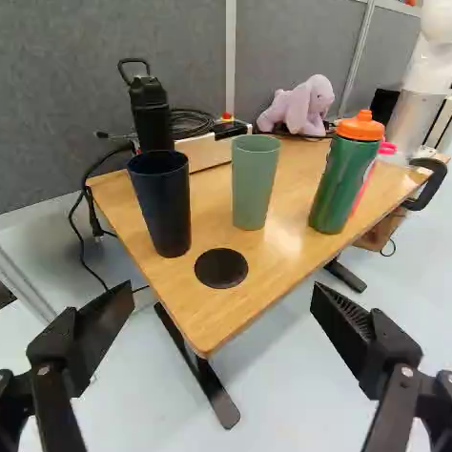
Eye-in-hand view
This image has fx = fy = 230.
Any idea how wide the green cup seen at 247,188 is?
Approx. 7.3 cm.
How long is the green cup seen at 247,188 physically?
Approx. 17.9 cm.
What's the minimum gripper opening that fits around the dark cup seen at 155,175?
Approx. 7.3 cm.
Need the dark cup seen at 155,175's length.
Approx. 17.2 cm.
